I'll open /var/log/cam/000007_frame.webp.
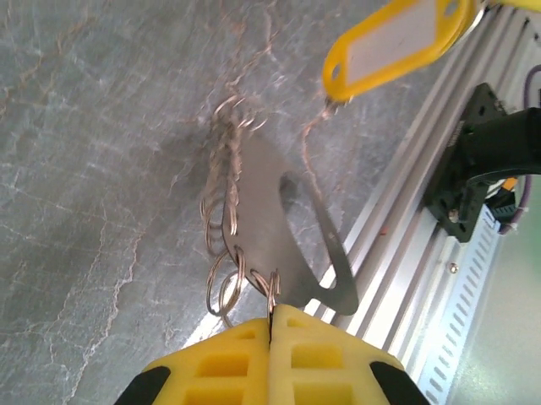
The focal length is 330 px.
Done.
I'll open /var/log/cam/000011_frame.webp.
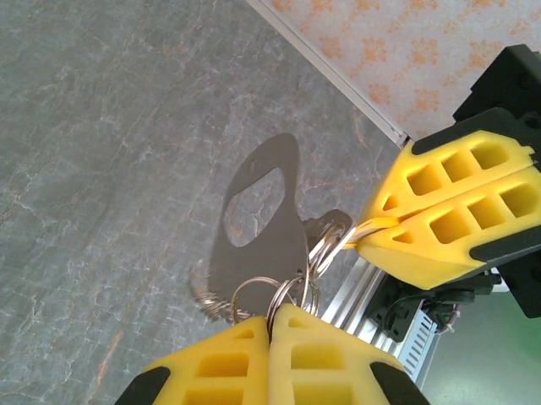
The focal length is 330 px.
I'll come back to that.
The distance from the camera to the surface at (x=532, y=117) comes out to 12.3 centimeters.
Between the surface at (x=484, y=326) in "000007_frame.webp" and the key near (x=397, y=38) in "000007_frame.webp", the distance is 35.5 centimeters.
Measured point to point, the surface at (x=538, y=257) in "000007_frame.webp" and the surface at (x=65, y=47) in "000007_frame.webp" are 52.6 centimeters apart.
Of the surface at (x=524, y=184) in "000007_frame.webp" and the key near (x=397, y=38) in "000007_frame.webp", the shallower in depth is the key near (x=397, y=38) in "000007_frame.webp".
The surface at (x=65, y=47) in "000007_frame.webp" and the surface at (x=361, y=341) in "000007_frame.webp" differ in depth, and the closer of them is the surface at (x=361, y=341) in "000007_frame.webp".
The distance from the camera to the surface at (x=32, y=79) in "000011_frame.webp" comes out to 42.6 centimeters.
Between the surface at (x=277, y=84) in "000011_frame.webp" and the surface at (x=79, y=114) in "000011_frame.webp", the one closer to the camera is the surface at (x=79, y=114) in "000011_frame.webp".
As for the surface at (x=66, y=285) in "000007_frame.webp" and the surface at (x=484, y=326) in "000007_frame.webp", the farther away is the surface at (x=484, y=326) in "000007_frame.webp".
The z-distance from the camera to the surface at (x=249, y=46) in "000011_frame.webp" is 57.8 centimeters.
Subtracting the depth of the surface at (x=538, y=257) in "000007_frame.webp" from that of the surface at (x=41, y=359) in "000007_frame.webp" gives -25.5 centimeters.
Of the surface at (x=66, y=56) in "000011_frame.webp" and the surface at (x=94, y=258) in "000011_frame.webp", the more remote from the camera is the surface at (x=66, y=56) in "000011_frame.webp".
